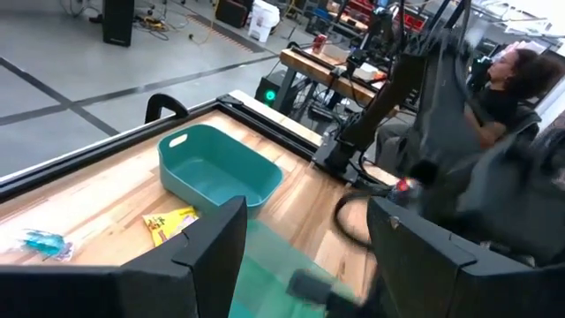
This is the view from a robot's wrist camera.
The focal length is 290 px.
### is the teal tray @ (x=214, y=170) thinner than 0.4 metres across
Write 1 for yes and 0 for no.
1

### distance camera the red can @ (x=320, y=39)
~2.08 metres

